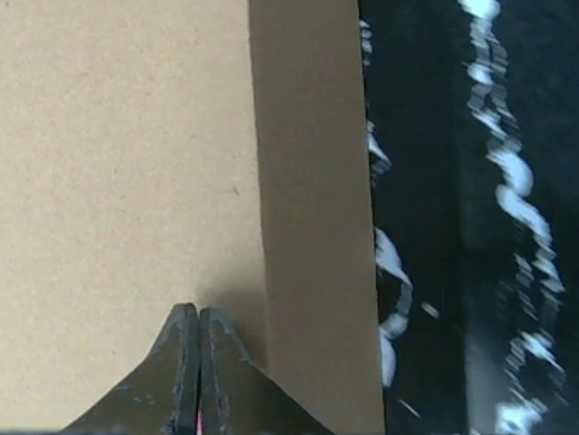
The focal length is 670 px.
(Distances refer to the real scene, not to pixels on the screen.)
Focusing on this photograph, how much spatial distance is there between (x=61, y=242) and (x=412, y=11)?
0.115 metres

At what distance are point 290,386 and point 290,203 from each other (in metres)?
0.041

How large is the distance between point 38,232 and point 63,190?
0.051ft

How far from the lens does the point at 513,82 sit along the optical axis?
0.579 feet

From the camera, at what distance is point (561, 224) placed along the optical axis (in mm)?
172

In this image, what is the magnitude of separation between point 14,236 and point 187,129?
0.224 feet

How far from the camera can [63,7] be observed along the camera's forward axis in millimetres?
170

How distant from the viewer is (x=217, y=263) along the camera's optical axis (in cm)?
14.8

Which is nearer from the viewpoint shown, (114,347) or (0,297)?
(114,347)

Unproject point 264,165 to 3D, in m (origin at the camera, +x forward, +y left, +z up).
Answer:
(0.146, 0.006, 0.011)

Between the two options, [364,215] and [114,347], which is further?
[364,215]

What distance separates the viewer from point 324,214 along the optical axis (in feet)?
0.555

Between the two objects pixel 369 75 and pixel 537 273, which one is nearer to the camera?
pixel 537 273

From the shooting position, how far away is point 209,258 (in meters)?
0.149

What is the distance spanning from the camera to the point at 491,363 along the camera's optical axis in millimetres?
181

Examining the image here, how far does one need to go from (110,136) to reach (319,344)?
0.073 meters

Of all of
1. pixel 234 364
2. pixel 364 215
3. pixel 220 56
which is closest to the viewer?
pixel 234 364

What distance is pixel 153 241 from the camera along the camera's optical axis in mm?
156

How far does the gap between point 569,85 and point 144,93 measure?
0.103 meters

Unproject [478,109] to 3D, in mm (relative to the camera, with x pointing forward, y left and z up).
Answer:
(181, -49, 28)

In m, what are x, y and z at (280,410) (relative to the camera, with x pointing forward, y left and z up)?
(0.088, 0.001, -0.026)

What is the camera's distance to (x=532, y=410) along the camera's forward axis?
0.577 feet

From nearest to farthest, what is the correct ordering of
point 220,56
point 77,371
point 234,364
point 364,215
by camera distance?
point 234,364, point 220,56, point 77,371, point 364,215
